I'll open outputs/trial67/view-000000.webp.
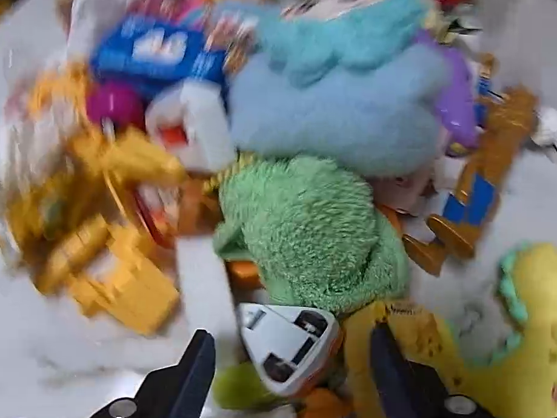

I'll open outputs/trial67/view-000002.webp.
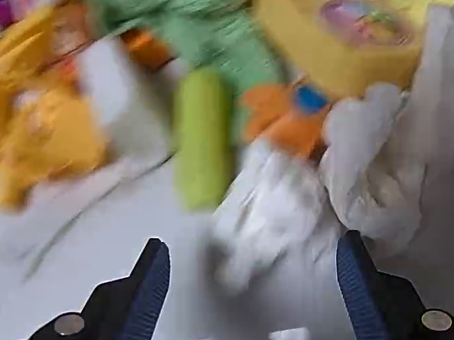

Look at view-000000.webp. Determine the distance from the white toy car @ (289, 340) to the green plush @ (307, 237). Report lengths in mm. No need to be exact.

37 millimeters

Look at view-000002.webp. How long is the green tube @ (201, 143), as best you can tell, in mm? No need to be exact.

55 millimeters

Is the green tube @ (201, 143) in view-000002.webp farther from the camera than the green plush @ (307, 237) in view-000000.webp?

Yes

